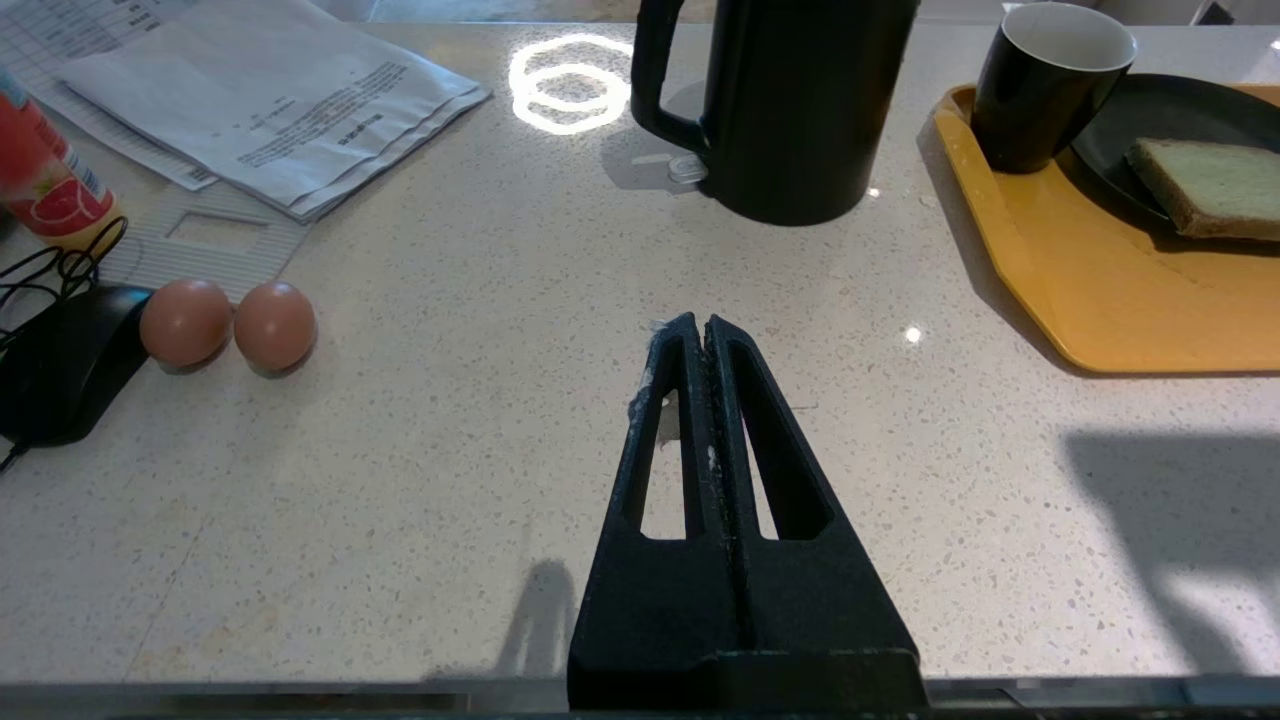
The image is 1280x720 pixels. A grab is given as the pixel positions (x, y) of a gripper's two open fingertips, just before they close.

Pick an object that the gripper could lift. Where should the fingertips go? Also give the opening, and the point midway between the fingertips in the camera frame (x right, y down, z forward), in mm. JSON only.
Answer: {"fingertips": [[231, 342], [337, 335]], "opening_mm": 66, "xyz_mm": [-225, -19, 409]}

